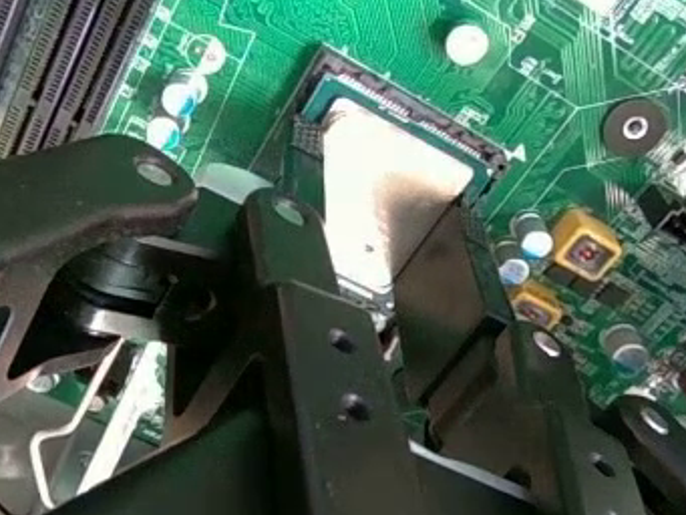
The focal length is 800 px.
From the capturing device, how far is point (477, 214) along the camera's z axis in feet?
0.511

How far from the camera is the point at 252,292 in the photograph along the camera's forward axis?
3.89 inches

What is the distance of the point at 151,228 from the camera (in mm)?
103

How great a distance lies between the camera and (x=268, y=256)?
101 mm

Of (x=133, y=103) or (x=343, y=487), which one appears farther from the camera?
(x=133, y=103)

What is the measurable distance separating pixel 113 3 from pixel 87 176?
5.0 centimetres

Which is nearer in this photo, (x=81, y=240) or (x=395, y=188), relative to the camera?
(x=81, y=240)

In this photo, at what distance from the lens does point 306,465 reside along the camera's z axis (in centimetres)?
7.2

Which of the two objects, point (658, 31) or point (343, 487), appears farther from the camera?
point (658, 31)

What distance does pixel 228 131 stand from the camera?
155 millimetres

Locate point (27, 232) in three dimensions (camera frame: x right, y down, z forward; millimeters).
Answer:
(-34, -3, 85)

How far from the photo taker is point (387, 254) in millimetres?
158

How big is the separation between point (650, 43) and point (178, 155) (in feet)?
0.299

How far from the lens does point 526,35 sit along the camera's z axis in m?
0.144

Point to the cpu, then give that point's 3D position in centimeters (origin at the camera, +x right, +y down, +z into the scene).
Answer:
(383, 190), at (0.8, -1.3, 15.2)

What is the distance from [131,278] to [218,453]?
1.47 inches

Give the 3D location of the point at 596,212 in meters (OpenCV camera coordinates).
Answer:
(0.051, -0.009, 0.163)

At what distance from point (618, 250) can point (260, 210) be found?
8.1cm
